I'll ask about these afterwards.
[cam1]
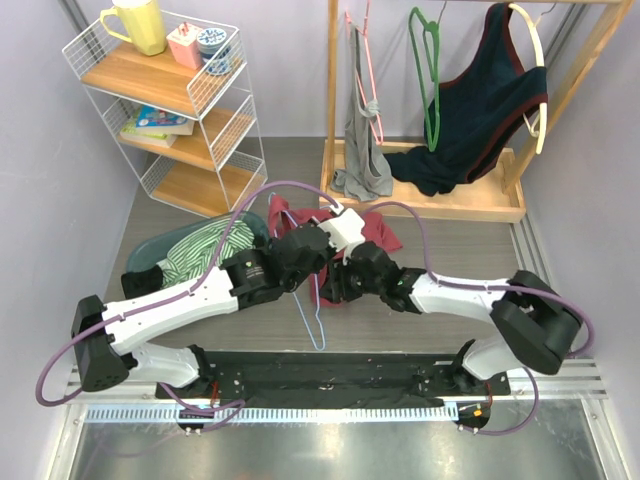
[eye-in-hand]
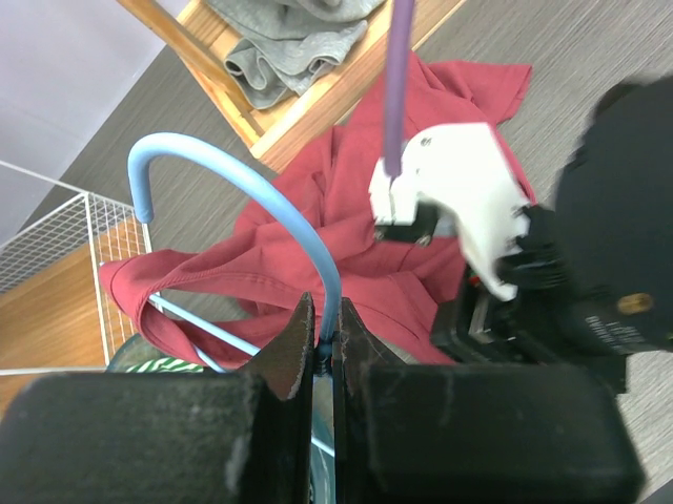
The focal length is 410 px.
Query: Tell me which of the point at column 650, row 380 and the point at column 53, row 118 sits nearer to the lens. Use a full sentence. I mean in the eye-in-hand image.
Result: When the point at column 650, row 380 and the point at column 53, row 118 are compared by distance to the camera, the closer is the point at column 650, row 380.
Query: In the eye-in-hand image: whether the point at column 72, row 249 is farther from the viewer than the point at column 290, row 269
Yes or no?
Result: Yes.
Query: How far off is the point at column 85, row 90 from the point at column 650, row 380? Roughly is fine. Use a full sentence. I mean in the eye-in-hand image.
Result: Between the point at column 650, row 380 and the point at column 85, row 90, the distance is 69 cm.
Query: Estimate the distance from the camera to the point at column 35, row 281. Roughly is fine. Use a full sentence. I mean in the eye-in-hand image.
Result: The depth of the point at column 35, row 281 is 56 cm.
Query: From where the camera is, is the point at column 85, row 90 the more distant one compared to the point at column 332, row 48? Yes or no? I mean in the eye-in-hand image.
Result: Yes.
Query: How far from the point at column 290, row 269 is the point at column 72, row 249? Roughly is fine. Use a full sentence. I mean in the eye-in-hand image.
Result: The distance of the point at column 72, row 249 from the point at column 290, row 269 is about 40 cm.
